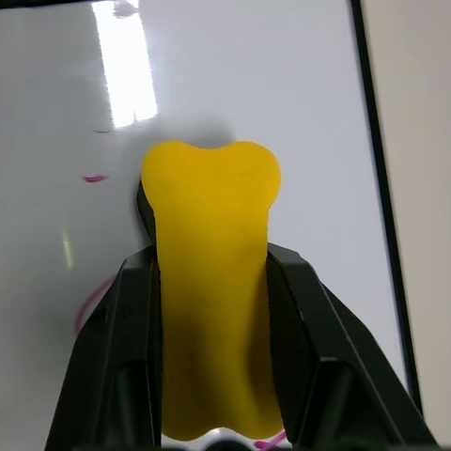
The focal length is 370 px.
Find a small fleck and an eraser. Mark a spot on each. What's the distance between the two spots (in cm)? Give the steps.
Small fleck: at (93, 178), depth ~ 10.6 cm
Eraser: at (211, 282), depth ~ 8.2 cm
Offset across the image ~ 4.0 cm
Depth offset = 10.6 - 8.2 = 2.4 cm
Straight-line distance = sqrt(offset across the image**2 + depth offset**2) = sqrt(4.0**2 + 2.4**2) = 4.7 cm
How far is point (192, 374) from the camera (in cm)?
8.2
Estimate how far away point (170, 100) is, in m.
0.11
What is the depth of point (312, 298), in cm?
7.1
